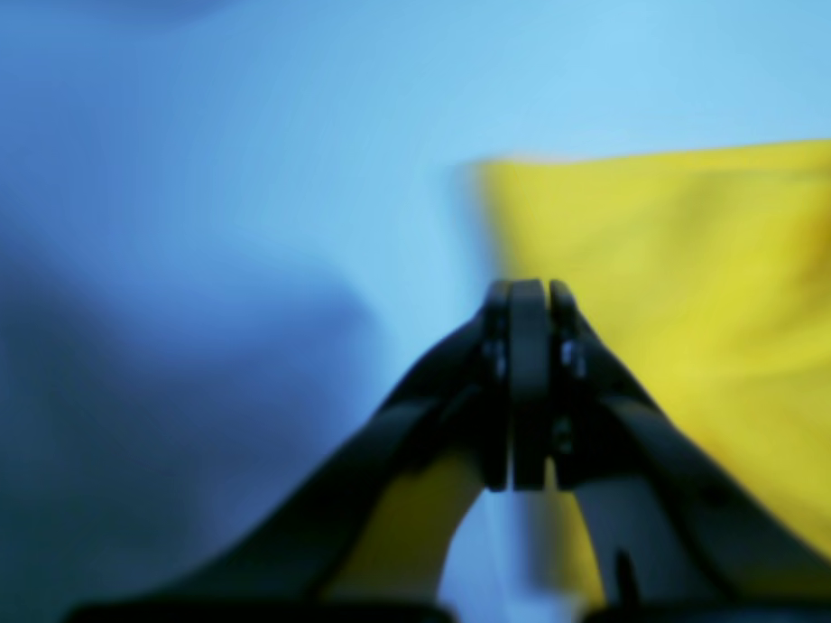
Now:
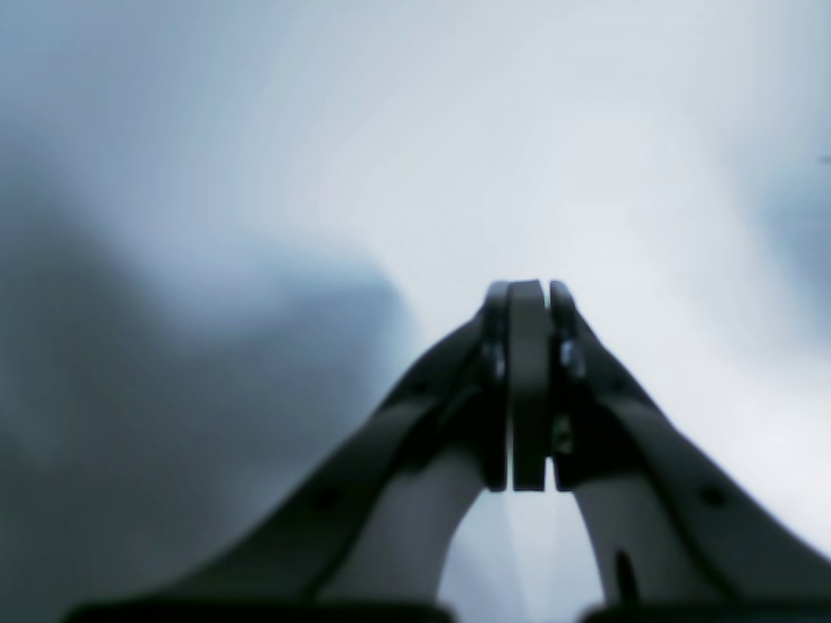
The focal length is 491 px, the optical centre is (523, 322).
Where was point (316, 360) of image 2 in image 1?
[136, 505]
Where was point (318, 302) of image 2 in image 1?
[139, 445]
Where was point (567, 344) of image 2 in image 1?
on the gripper
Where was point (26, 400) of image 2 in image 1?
out of view
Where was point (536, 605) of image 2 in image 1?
out of view
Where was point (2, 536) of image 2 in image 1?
out of view
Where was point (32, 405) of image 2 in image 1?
out of view
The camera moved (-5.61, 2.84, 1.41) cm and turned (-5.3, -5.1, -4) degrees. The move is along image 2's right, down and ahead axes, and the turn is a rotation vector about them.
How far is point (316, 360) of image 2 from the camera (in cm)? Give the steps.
In image 1: (136, 505)
Lens distortion: small
Corrected for the turn = (136, 505) rotated by (5.3, 5.1, 4) degrees = (202, 422)
Parallax in x = 202 - 316 = -114 px
Pixels from centre = 202 - 523 = -321 px
Depth = (focal length * move right - pixels from centre * move ahead) / parallax = (491 * (-5.61) - (-321) * 1.41) / (-114) = (-2754.51 - (-452.61)) / (-114) = -2301.9 / (-114) = 20.2 cm
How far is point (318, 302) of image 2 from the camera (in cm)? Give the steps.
In image 1: (139, 445)
Lens distortion: small
Corrected for the turn = (139, 445) rotated by (5.3, 5.1, 4) degrees = (205, 368)
Parallax in x = 205 - 318 = -113 px
Pixels from centre = 205 - 523 = -318 px
Depth = (focal length * move right - pixels from centre * move ahead) / parallax = (491 * (-5.61) - (-318) * 1.41) / (-113) = (-2754.51 - (-448.38)) / (-113) = -2306.13 / (-113) = 20.4 cm
